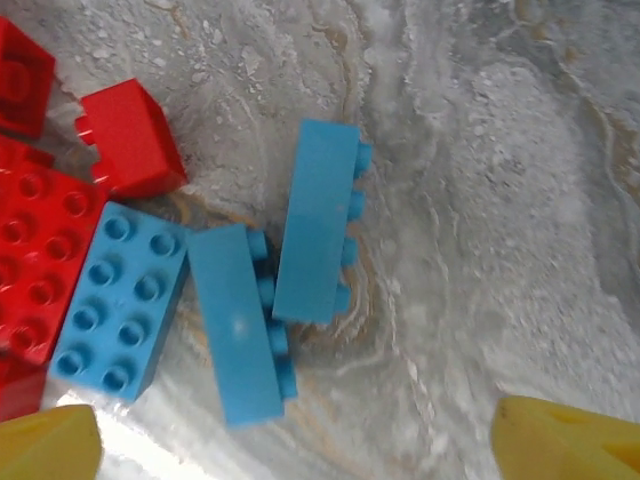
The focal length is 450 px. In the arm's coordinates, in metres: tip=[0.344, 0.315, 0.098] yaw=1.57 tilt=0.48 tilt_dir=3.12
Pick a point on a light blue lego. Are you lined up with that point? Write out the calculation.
Light blue lego: at (127, 292)
Going straight down, the gripper lands at: (292, 364)
Offset right in the picture ≈ -0.056 m
Offset up in the picture ≈ 0.025 m
Picture right, in the arm's axes = (cos(yaw), sin(yaw)) = (cos(1.57), sin(1.57)) = (0.001, 1.000)
Picture up, in the arm's axes = (-sin(yaw), cos(yaw)) = (-1.000, 0.001)
Move = offset right * picture right + offset up * picture up = -0.056 * (0.001, 1.000) + 0.025 * (-1.000, 0.001) = (-0.025, -0.056) m
New position = tip + move = (0.344, 0.315) + (-0.025, -0.056) = (0.319, 0.259) m
Length of the move = sqrt((-0.025)^2 + (-0.056)^2) = 0.061 m
Lined up (within 0.02 m)? 0.061 >= 0.02, so no
